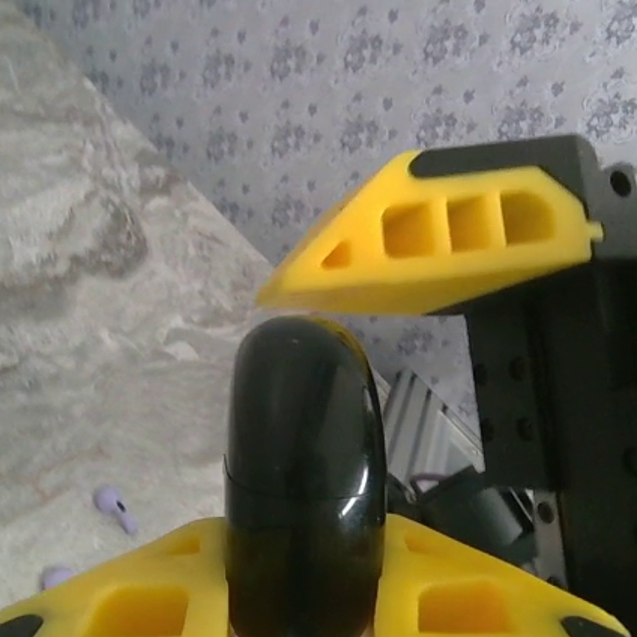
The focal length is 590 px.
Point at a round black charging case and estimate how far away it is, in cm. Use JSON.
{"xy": [301, 486], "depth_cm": 6.8}
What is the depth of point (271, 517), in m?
0.069
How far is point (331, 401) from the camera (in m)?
0.073
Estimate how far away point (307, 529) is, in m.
0.068
